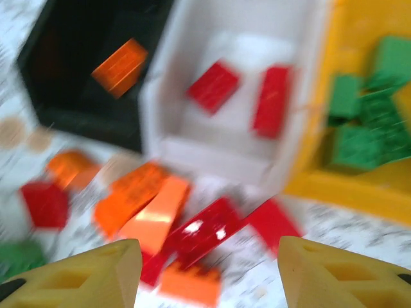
**Question:** So is the black bin seen at (70,115) left of the fingers, or right of them? Answer in a sentence.
**Answer:** That's left.

**Question:** How far must the jaws travel forward to reach the level of the yellow bin seen at (347,189)? Answer in mm. Tell me briefly.
**Answer:** 90 millimeters from the fingertips.

**Question:** From the wrist cam's point of view, where is the orange lego seen at (120,66) relative to the gripper's aim, horizontally and vertically? Answer in mm. Answer in a sentence.
**Answer:** Translate 90 millimeters to the left and 44 millimeters up.

**Question:** How far is the yellow bin seen at (347,189) laterally from where the fingertips are? Answer in mm. Tell me briefly.
**Answer:** Approximately 106 millimeters to the right.

